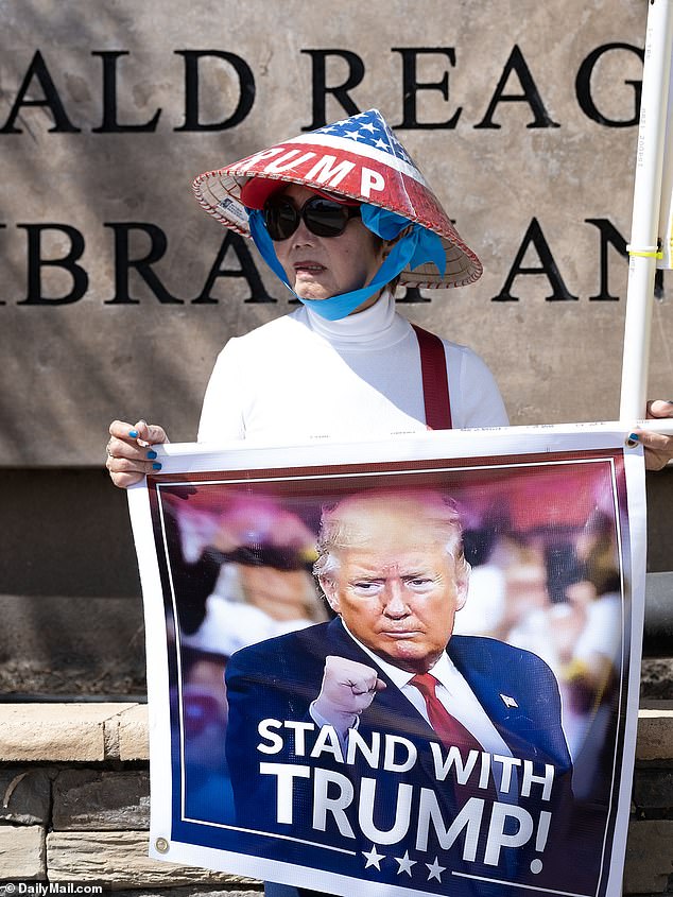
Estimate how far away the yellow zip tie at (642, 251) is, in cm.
230.9
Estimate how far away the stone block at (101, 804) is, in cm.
300.6
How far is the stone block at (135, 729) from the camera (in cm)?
295.3
